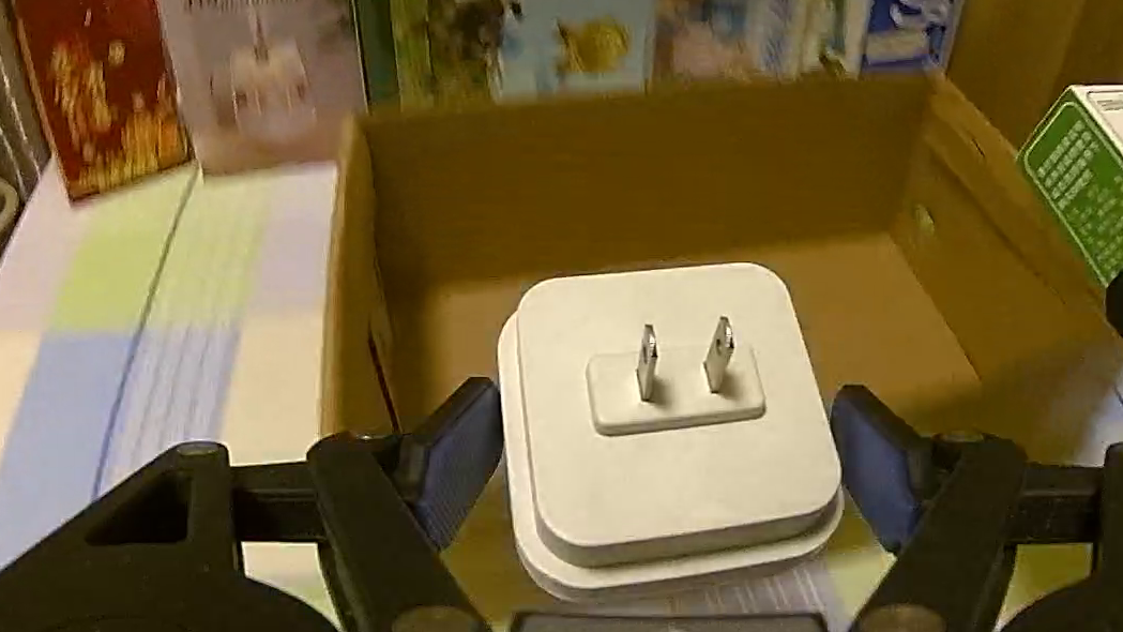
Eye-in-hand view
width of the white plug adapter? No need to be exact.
It's about 6 centimetres across.
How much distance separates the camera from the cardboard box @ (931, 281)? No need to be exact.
About 49 centimetres.
